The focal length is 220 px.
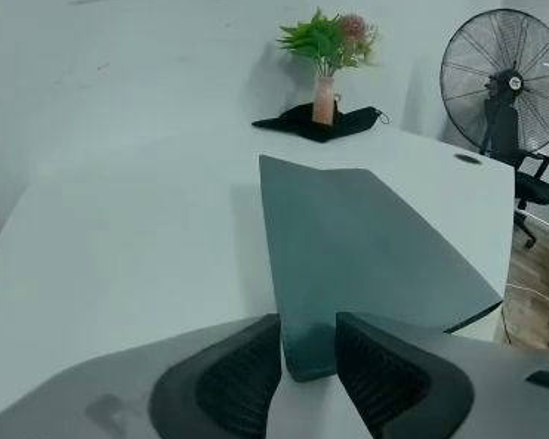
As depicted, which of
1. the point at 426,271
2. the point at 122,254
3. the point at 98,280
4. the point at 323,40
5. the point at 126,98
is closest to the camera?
the point at 426,271

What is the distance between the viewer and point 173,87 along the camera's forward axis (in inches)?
16.30

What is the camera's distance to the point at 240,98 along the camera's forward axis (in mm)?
513

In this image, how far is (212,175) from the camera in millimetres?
308

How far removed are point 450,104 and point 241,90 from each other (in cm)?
110.0

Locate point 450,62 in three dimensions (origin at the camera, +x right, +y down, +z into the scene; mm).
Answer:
(875, -798, 773)

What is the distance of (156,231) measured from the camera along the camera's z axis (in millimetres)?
211

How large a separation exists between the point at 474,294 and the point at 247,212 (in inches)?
8.49

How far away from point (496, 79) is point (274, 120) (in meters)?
1.221

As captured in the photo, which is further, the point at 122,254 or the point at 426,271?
the point at 122,254

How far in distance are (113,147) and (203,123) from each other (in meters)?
0.203

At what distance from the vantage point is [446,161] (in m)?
0.363

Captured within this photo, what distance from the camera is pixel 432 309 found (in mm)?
121

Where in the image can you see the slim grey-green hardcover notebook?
(366, 249)

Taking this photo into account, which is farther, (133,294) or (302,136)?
(302,136)

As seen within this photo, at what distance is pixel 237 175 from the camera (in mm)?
309

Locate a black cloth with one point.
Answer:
(321, 123)

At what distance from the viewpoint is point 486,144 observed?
0.880m

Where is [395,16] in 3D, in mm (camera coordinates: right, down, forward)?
(495, -870, 655)
